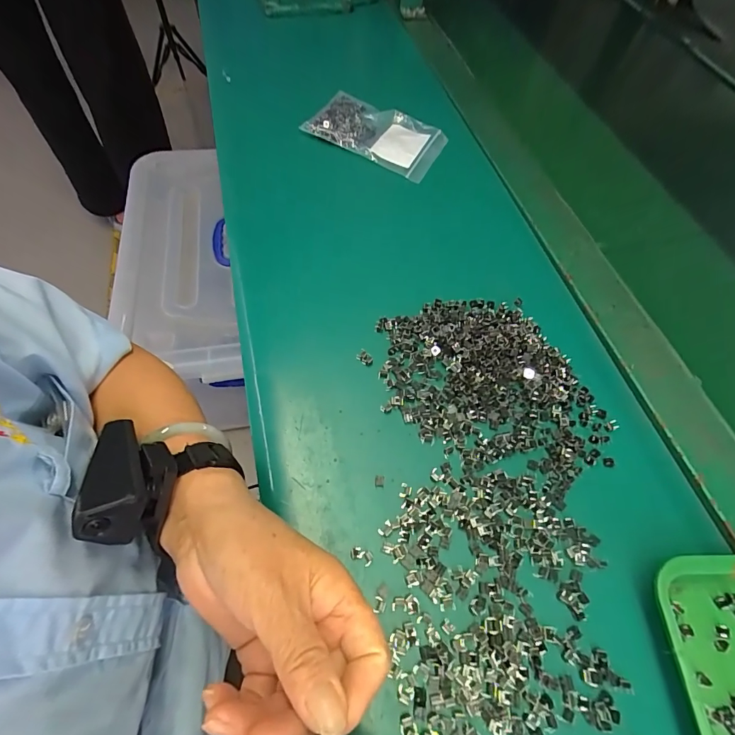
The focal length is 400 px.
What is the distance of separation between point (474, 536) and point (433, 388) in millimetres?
108

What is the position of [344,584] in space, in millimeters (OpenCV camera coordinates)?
(-12, 109, 202)

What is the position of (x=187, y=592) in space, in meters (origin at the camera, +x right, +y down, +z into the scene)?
(-0.095, 0.119, 0.213)

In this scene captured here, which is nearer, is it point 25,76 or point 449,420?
point 449,420

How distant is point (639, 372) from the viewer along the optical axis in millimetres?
333

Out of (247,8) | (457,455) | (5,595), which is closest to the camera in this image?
(5,595)

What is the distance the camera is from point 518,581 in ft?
0.824

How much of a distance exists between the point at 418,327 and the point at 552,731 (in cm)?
26.4

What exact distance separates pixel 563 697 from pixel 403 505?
0.133 metres

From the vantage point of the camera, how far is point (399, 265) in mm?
706

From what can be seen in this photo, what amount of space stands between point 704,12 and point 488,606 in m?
1.109

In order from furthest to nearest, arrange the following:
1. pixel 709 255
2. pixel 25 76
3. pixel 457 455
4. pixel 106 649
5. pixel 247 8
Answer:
1. pixel 25 76
2. pixel 247 8
3. pixel 709 255
4. pixel 457 455
5. pixel 106 649

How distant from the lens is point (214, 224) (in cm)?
87.1

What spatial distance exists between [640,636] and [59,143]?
1637 mm

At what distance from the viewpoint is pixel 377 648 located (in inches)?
7.41

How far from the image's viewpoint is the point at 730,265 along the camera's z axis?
0.416 metres

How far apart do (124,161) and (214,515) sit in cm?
137.2

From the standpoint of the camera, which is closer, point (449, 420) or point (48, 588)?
point (48, 588)

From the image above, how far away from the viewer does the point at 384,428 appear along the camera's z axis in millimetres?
300

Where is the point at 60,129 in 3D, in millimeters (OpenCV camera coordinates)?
(-874, -678, 1147)

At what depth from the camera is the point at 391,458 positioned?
28.7 cm

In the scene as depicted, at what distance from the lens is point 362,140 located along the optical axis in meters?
0.463

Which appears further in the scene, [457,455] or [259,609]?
[457,455]
